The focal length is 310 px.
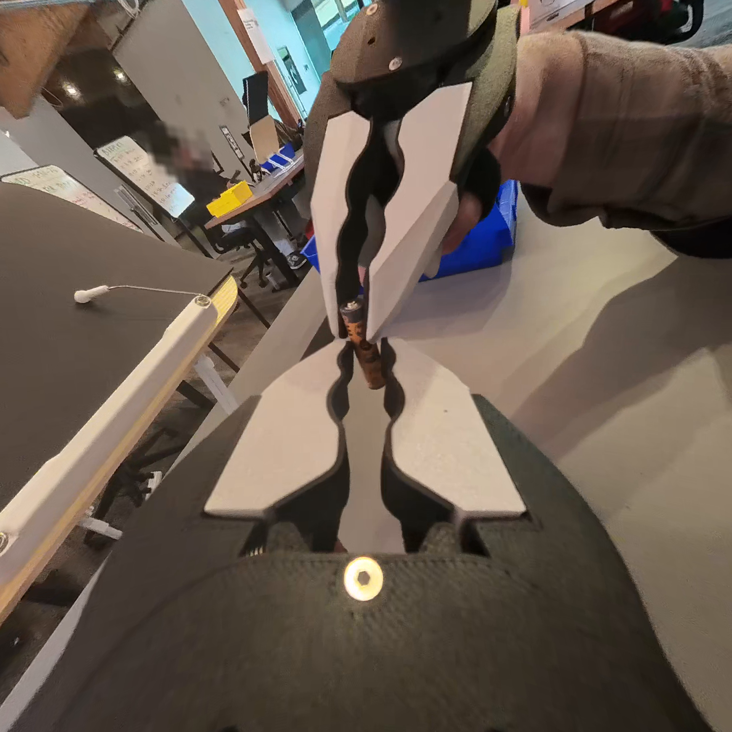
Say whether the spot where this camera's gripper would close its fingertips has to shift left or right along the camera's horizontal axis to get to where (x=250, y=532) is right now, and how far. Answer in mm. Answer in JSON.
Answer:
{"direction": "left", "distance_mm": 23}

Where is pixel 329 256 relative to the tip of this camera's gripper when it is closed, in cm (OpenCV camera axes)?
(-1.5, -3.4, -1.8)

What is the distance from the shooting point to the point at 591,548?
5.7 cm

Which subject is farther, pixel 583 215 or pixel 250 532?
pixel 583 215

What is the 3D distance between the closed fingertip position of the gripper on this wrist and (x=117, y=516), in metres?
2.13

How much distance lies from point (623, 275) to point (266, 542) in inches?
15.24

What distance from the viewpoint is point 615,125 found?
0.19 m

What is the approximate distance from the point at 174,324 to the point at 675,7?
8.667 feet

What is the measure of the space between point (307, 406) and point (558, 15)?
75.27 inches

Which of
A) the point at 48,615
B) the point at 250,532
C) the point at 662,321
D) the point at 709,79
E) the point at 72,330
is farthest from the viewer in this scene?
the point at 48,615

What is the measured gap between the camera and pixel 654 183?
0.680ft

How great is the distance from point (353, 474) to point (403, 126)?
26.5 centimetres

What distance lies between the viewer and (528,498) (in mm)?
65

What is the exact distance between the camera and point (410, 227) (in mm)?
112

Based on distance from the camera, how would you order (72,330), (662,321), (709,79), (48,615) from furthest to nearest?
(48,615), (662,321), (72,330), (709,79)

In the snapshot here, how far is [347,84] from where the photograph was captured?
5.41 inches

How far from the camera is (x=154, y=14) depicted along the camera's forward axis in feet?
15.03

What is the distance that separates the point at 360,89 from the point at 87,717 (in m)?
0.20

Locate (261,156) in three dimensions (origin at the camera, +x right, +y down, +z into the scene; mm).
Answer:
(-778, -1561, 2293)

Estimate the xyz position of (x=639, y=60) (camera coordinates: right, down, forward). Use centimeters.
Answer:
(15.8, -17.6, 17.7)

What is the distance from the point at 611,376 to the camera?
9.72 inches

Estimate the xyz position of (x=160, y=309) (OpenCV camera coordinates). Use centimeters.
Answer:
(-17.8, -4.9, 26.6)

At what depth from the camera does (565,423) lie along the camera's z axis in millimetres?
239

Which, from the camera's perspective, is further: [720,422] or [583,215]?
[583,215]

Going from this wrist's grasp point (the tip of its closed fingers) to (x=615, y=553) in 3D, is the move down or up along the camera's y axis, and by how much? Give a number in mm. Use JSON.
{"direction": "down", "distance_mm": 45}

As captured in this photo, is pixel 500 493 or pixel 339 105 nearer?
pixel 500 493

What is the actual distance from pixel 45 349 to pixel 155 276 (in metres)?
0.10
